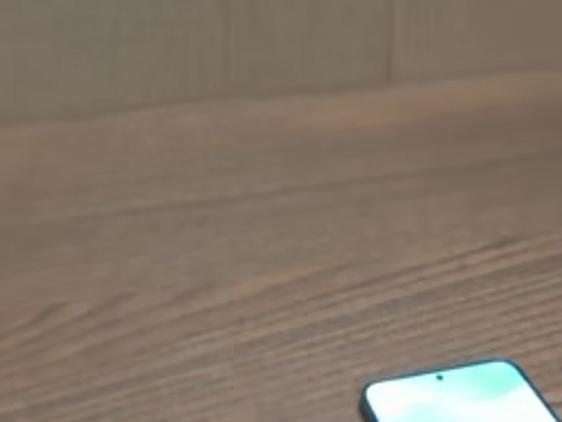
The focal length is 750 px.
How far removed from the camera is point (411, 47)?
65.9cm

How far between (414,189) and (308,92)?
180 millimetres

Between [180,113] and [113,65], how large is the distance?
6.6 centimetres

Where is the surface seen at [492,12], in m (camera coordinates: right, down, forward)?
(0.185, -0.175, 0.665)

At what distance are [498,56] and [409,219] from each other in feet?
0.933

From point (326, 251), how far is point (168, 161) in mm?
155

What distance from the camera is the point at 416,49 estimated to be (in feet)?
2.169

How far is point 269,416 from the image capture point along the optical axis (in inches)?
12.89

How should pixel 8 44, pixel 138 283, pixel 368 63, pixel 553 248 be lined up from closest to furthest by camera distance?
pixel 138 283 < pixel 553 248 < pixel 8 44 < pixel 368 63

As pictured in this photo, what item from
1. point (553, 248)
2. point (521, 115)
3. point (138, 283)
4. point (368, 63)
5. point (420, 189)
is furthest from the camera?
point (368, 63)

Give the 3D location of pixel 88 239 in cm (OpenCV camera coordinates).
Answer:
(-11.7, 1.7, 44.6)

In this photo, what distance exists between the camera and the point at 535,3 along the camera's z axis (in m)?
0.672

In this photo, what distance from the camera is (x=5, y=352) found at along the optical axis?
14.12 inches

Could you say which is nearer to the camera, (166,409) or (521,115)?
(166,409)

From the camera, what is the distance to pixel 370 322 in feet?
1.259

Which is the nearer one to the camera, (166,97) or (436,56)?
(166,97)

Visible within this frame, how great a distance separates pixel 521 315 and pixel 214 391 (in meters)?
0.164

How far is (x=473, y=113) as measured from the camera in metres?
0.610

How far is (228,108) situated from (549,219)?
10.62 inches

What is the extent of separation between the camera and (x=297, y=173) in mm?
522

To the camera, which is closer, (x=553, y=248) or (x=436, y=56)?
(x=553, y=248)

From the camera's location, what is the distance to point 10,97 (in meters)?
0.585

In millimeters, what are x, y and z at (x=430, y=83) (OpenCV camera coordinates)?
(131, -113, 670)
